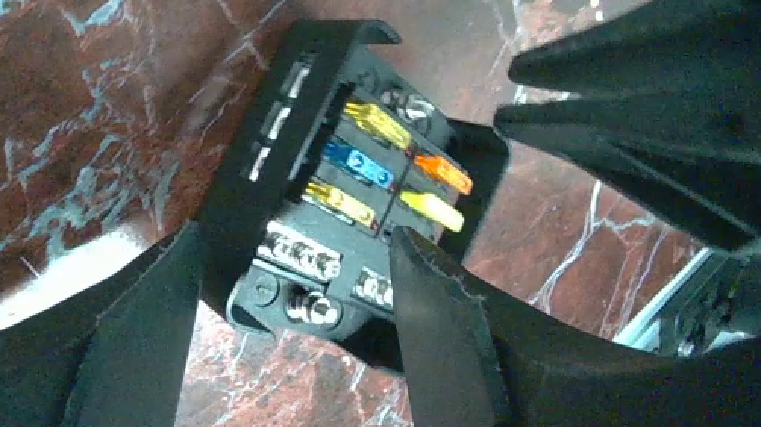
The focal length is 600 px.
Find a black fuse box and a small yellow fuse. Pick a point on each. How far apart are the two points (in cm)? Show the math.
Black fuse box: pixel (341, 155), depth ≈ 16.4 cm
Small yellow fuse: pixel (328, 196), depth ≈ 16.3 cm
Offset across the image ≈ 1.2 cm
Depth offset = 16.4 - 16.3 = 0.1 cm
Straight-line distance = sqrt(offset across the image^2 + depth offset^2) = sqrt(1.2^2 + 0.1^2) = 1.2 cm
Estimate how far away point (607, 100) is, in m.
0.162
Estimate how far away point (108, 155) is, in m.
0.152
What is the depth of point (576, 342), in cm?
7.7
